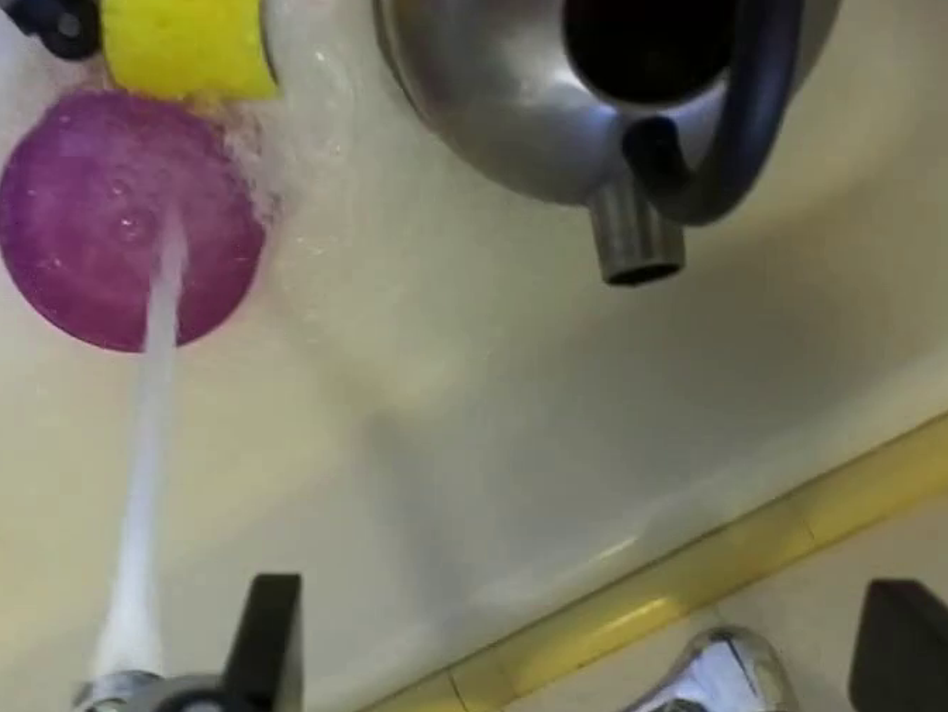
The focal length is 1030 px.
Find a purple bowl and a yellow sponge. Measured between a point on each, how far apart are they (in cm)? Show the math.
Purple bowl: pixel (121, 158), depth ≈ 45.7 cm
Yellow sponge: pixel (183, 43), depth ≈ 45.8 cm
Offset across the image ≈ 5.8 cm
Depth offset = 45.8 − 45.7 = 0.1 cm
Total distance = √(offset across the image² + depth offset²) = √(5.8² + 0.1²) = 5.8 cm
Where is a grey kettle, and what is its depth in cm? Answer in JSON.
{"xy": [603, 99], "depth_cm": 38.9}
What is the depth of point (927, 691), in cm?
14.0
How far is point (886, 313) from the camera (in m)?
0.473
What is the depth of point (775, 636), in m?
0.439
